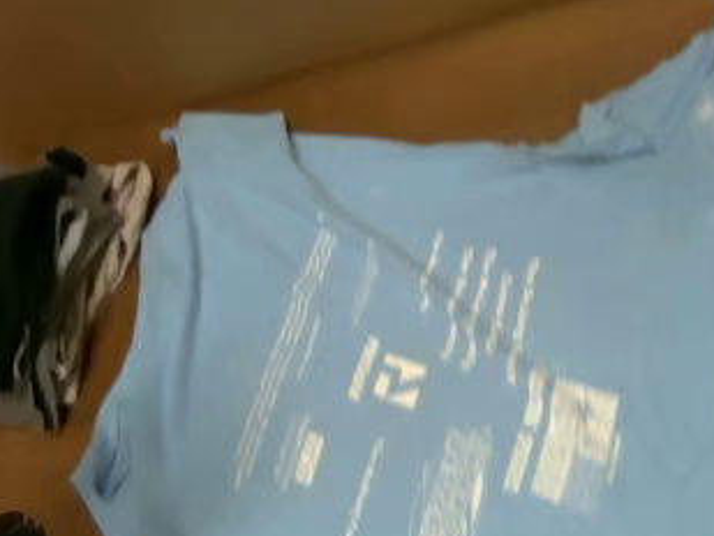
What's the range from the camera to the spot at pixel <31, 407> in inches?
29.8
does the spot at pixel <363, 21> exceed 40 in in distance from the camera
nope
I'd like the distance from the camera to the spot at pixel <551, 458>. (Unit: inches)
21.3
